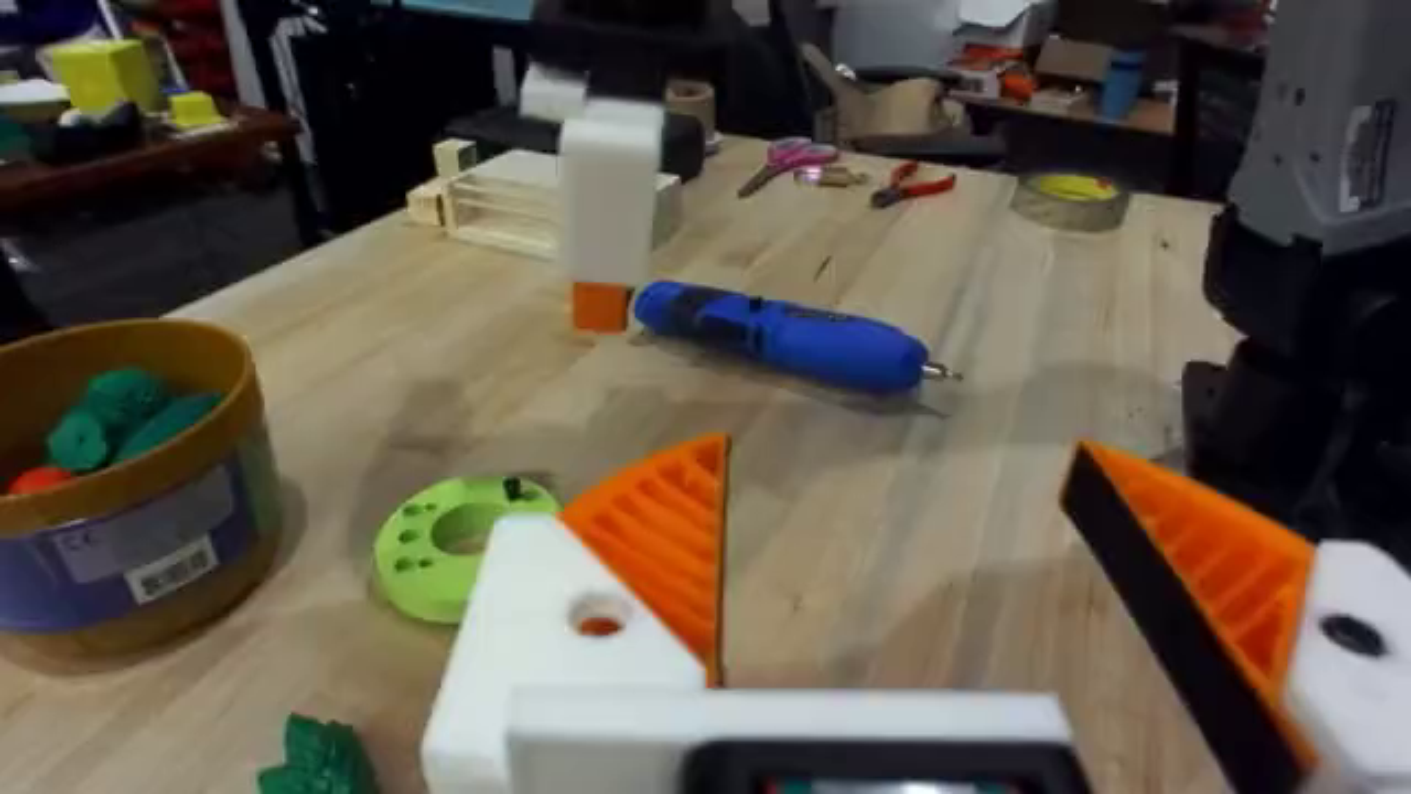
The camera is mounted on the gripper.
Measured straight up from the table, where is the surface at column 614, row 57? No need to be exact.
Its height is 0.23 meters.
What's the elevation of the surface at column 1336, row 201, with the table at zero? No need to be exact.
Its height is 0.18 meters.
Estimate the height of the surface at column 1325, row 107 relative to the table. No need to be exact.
Its height is 0.21 meters.
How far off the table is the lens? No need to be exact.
It's 0.28 meters up.
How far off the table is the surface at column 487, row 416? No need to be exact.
It's 0.00 meters up.
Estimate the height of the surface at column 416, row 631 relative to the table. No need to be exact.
Its height is 0.00 meters.
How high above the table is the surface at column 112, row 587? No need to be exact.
Its height is 0.05 meters.
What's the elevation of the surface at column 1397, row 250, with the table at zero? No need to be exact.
Its height is 0.15 meters.
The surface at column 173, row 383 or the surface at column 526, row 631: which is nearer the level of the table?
It's the surface at column 173, row 383.
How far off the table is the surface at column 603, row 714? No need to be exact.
Its height is 0.21 meters.
